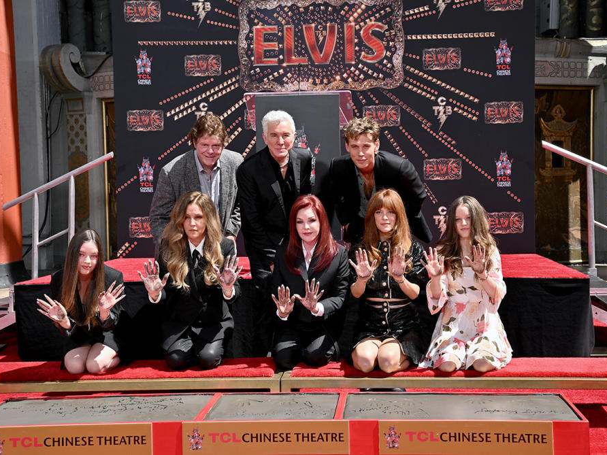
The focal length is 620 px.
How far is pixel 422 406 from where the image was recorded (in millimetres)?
2747

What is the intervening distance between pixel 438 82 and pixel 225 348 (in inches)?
129

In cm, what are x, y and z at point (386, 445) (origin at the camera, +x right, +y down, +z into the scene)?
(34, 90, 256)

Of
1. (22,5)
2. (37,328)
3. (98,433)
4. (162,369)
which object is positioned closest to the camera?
(98,433)

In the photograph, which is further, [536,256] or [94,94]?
[94,94]

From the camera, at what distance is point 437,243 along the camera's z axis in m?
3.34

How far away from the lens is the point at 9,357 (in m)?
4.14

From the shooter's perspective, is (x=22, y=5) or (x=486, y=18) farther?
(x=22, y=5)

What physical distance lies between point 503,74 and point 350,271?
2.98 meters

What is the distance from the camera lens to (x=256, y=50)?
5.53 m

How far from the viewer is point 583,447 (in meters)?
2.47

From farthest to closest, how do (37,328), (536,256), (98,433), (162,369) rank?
(536,256), (37,328), (162,369), (98,433)

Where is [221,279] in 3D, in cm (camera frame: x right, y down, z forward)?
(-42, 27, 320)

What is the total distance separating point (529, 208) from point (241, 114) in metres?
2.69

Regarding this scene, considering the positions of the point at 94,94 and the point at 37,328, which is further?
the point at 94,94

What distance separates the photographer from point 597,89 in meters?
8.34

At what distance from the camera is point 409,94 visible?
18.0 feet

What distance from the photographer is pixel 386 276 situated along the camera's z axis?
10.7 feet

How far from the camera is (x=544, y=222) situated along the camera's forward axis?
28.7ft

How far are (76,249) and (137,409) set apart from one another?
91 centimetres

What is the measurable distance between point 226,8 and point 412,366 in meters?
3.73

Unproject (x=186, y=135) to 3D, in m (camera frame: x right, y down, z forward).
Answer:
(-1.06, -0.84, 5.62)

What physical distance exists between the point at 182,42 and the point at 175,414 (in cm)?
381
